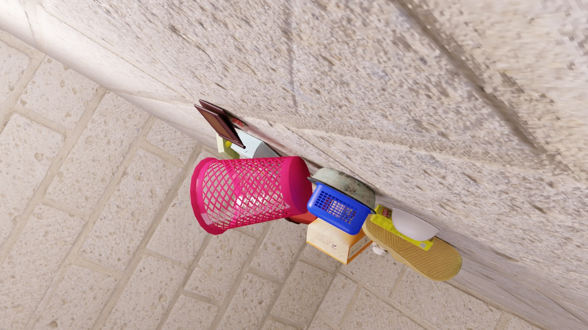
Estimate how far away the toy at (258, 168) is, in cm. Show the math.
Opposite edges: (250, 168), (268, 170)
Actual size ≈ 5.7 cm
Size in pixels = √((268 - 250)² + (170 - 168)²) = 18 px
Focal length ≈ 420 px
Distance = focal length × actual size / size in pixels = 420 × 5.7 / 18 = 133.0 cm
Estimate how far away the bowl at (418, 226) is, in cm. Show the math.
Opposite edges: (391, 209), (438, 232)
Actual size ≈ 11.3 cm
Size in pixels = √((438 - 391)² + (232 - 209)²) = 52 px
Distance = focal length × actual size / size in pixels = 420 × 11.3 / 52 = 91.3 cm
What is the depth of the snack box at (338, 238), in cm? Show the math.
Opposite edges: (311, 222), (361, 252)
Actual size ≈ 17.0 cm
Size in pixels = √((361 - 311)² + (252 - 222)²) = 58 px
Distance = focal length × actual size / size in pixels = 420 × 17.0 / 58 = 123.1 cm
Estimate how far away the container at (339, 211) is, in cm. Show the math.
Opposite edges: (311, 195), (363, 223)
Actual size ≈ 11.4 cm
Size in pixels = √((363 - 311)² + (223 - 195)²) = 59 px
Distance = focal length × actual size / size in pixels = 420 × 11.4 / 59 = 81.2 cm
